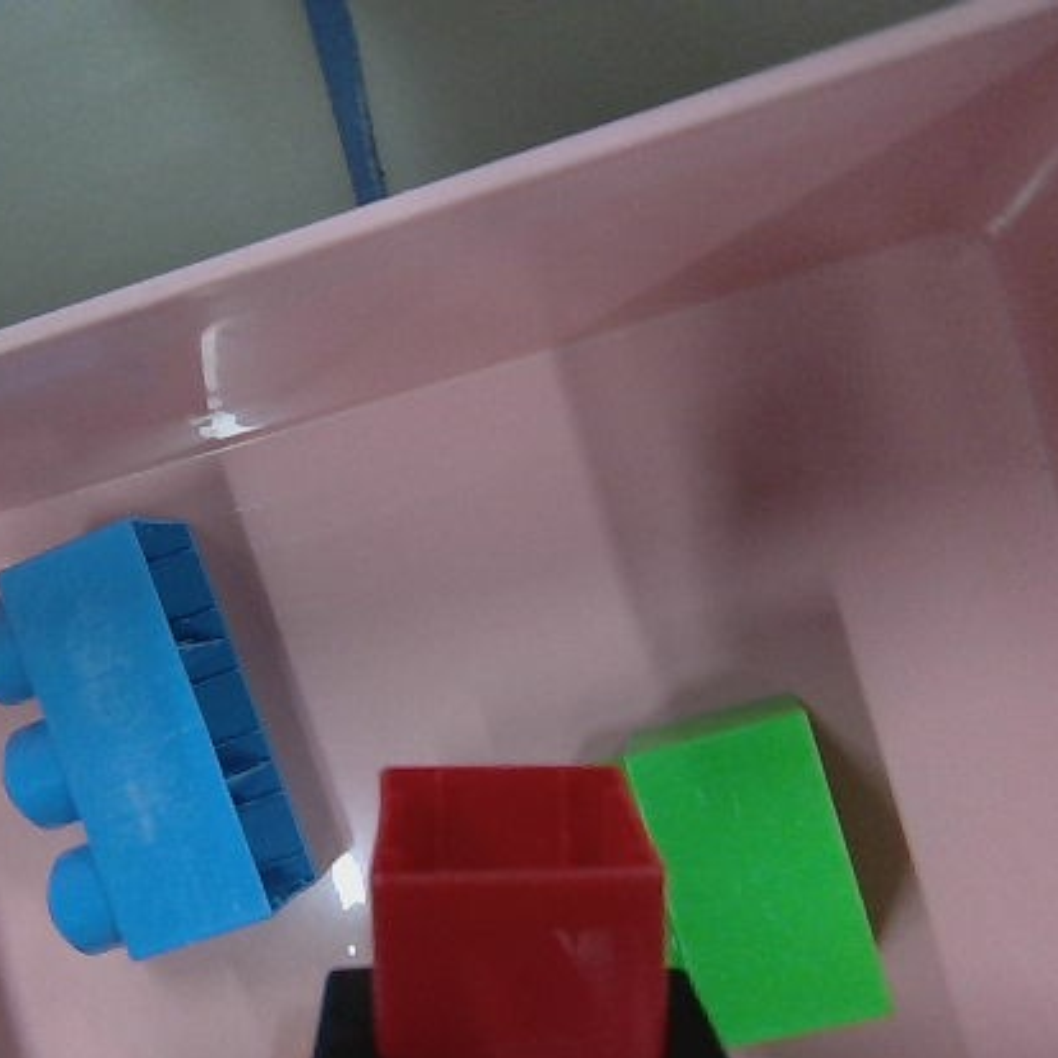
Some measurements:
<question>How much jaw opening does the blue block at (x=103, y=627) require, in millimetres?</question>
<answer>61mm</answer>
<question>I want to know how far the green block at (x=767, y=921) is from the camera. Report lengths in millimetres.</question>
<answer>240mm</answer>
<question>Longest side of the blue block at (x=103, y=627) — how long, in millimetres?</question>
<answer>94mm</answer>
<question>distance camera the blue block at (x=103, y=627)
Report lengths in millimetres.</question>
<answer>270mm</answer>
